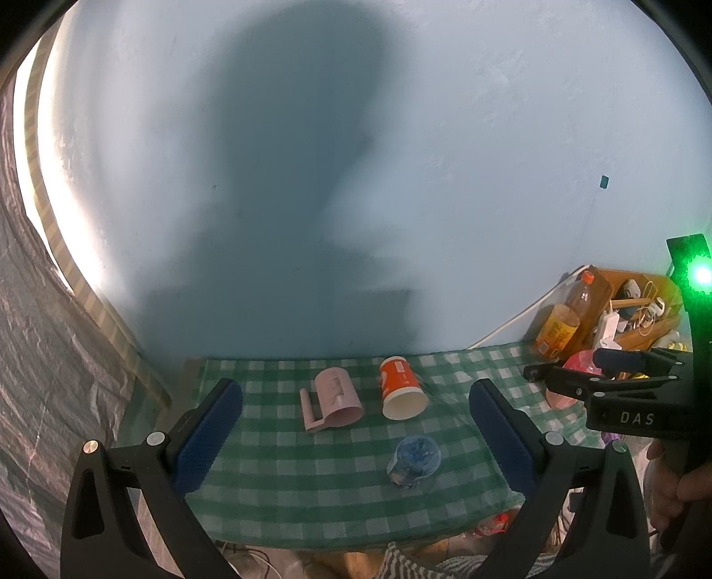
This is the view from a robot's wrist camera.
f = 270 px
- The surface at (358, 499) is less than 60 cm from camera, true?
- yes
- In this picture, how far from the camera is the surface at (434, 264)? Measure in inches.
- about 18.8 in
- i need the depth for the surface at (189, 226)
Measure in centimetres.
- about 38.1 cm
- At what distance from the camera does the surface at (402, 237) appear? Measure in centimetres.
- about 43.8 cm
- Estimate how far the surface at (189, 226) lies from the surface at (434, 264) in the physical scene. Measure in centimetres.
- about 43.1 cm
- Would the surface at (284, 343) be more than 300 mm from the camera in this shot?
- yes
